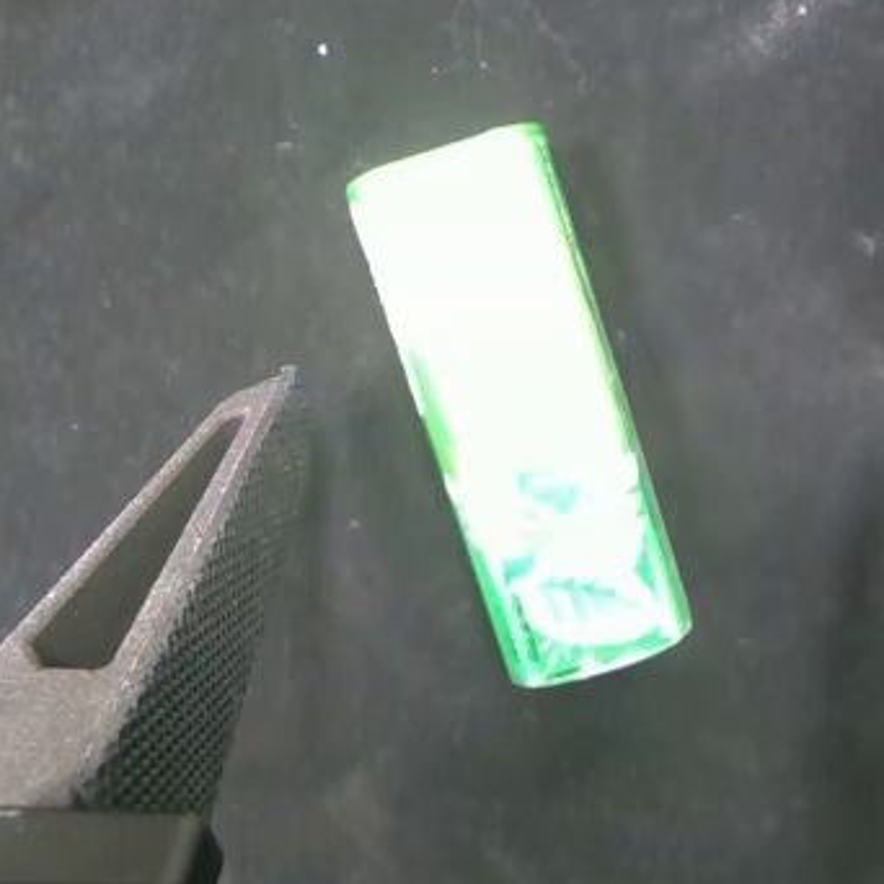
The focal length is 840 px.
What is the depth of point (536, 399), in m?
0.119
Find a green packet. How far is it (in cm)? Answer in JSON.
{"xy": [458, 208], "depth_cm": 11.4}
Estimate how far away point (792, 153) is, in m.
0.129
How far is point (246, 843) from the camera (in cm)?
14.3
